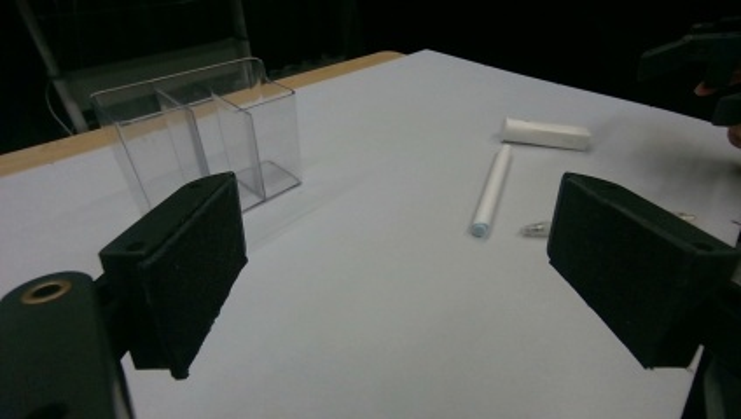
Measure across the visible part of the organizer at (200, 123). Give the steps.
True span ~ 12.7 cm
Edge pixels: (120, 163), (295, 122)
Span in the image = sqrt((295 - 120)**2 + (163 - 122)**2) = 180 px
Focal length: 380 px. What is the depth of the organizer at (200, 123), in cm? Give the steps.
Distance from the camera = focal length * true span / span in the image = 380 * 12.7 / 180 = 26.8 cm
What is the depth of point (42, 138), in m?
1.47
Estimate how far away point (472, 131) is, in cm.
44.3
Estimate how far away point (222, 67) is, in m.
0.31
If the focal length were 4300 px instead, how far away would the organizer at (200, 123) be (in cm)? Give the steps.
Distance from the camera = focal length * true span / span in the image = 4300 * 12.7 / 180 = 303.4 cm
